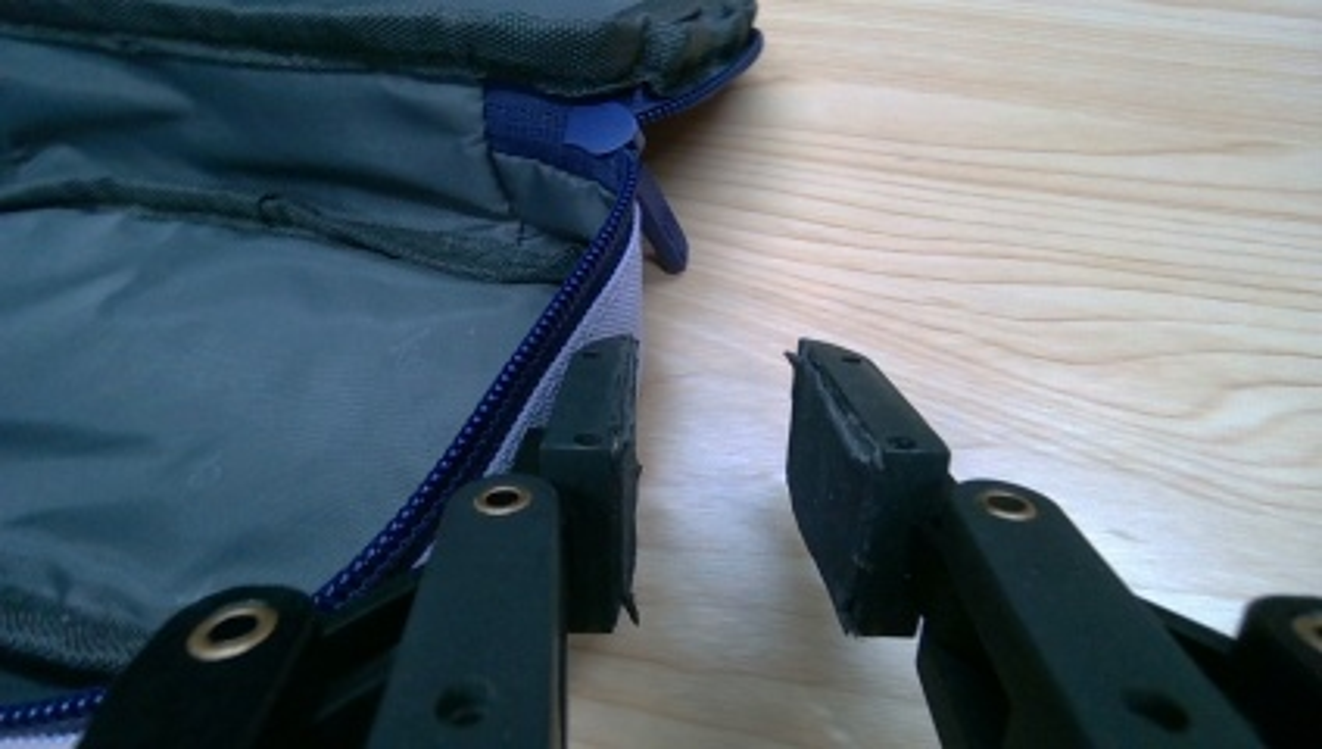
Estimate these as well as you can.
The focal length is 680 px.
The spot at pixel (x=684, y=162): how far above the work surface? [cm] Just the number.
0.0
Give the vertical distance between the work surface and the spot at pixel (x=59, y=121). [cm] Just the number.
2.5
